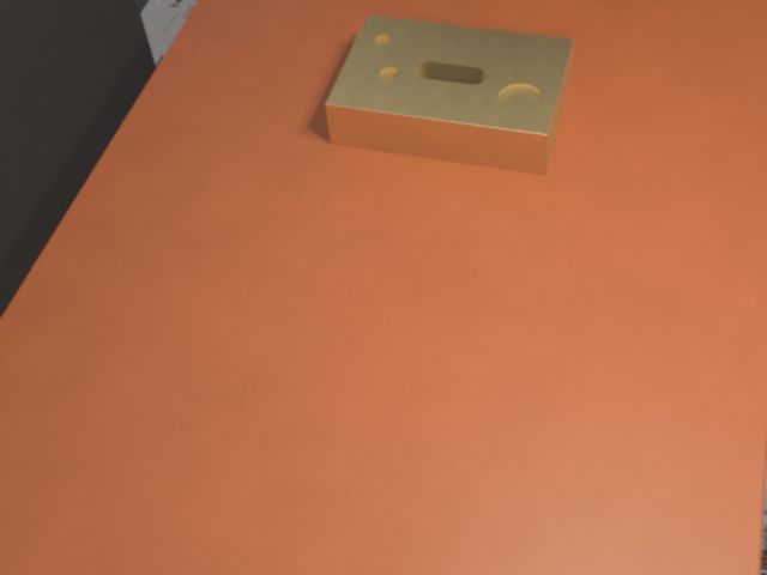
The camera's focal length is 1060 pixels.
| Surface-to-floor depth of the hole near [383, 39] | 0.6cm |
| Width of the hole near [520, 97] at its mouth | 3.9cm |
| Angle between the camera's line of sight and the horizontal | 50 degrees |
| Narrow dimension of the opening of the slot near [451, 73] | 2.4cm |
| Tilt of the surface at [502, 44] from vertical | 90 degrees |
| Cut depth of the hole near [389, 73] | 0.6cm |
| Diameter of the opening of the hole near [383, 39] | 1.6cm |
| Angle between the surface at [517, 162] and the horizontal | 90 degrees |
